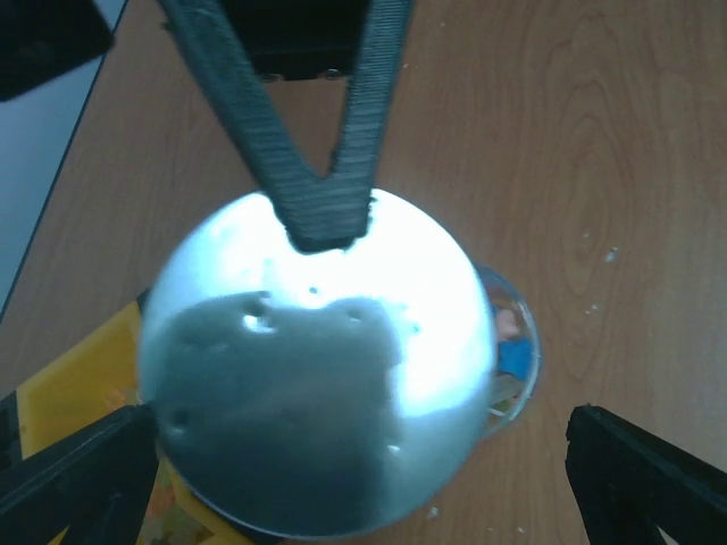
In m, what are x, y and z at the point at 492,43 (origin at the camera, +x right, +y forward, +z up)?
(0.108, 0.356, 0.187)

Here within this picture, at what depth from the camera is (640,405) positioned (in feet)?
0.802

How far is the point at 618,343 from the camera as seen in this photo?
25.8 cm

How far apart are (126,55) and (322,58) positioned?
0.563 meters

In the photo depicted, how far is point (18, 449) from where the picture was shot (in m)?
0.308

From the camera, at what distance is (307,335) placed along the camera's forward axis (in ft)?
0.327

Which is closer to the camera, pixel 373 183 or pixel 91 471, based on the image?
pixel 91 471

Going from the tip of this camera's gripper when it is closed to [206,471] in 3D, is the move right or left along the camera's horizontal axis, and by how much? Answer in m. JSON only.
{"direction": "left", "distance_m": 0.034}

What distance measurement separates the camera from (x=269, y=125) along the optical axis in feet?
0.318

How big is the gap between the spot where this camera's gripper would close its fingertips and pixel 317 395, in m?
0.013

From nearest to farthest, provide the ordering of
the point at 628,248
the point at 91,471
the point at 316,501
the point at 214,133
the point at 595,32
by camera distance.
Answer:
the point at 91,471
the point at 316,501
the point at 628,248
the point at 595,32
the point at 214,133

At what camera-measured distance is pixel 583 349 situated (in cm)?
26.4

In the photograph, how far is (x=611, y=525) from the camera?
0.262ft

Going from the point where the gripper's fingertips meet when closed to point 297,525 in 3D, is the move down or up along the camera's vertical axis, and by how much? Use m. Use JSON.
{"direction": "down", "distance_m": 0.020}

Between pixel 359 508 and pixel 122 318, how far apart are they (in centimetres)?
26.9

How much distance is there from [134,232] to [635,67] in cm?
45.7

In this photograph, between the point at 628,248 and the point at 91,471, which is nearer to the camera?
the point at 91,471

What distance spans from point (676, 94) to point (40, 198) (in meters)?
0.657

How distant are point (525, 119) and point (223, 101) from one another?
0.940ft

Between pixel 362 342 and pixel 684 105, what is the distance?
308 mm

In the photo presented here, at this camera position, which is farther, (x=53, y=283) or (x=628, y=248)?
(x=53, y=283)

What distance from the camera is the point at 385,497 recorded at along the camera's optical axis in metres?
0.098

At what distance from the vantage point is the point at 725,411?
23.0 centimetres

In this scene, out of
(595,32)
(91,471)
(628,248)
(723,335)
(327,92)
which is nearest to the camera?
(91,471)

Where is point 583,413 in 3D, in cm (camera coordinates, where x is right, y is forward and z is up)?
(4.5, 8.8, -2.8)

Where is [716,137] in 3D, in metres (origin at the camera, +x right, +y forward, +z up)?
(0.221, 0.272, 0.085)

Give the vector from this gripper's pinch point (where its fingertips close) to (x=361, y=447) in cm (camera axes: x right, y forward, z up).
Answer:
(0.0, 0.3, -0.4)
